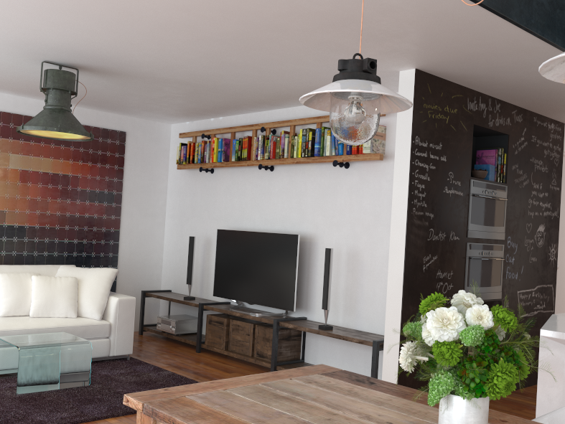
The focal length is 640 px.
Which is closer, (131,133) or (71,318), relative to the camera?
(71,318)

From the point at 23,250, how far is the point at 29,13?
11.2 ft

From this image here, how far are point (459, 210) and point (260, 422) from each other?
342 cm

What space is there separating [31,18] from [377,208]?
2.97 metres

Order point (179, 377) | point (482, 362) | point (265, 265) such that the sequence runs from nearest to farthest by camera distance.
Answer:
point (482, 362), point (179, 377), point (265, 265)

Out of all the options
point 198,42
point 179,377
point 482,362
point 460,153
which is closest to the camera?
point 482,362

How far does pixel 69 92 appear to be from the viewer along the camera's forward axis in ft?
16.4

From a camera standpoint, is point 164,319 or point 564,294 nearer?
point 564,294

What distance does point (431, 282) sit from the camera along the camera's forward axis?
4684 mm

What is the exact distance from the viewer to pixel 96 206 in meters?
7.17

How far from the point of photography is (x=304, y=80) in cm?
509

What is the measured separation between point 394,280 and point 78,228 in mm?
3949

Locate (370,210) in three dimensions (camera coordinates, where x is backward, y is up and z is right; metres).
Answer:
(-5.42, 0.01, 0.75)

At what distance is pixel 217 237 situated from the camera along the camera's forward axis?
6664mm

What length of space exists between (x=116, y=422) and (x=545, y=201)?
13.8 feet

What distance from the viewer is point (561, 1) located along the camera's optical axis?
3.76 meters

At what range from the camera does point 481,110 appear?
201 inches

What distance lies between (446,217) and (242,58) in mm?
1925

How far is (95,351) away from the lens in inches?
222

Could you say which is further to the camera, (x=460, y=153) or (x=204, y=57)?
(x=460, y=153)

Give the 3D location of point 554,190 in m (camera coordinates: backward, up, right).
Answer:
(-6.04, 0.21, 2.61)

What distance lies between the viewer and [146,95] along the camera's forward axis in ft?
20.1

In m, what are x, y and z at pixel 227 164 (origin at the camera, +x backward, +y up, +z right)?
(-6.68, 0.50, -0.57)
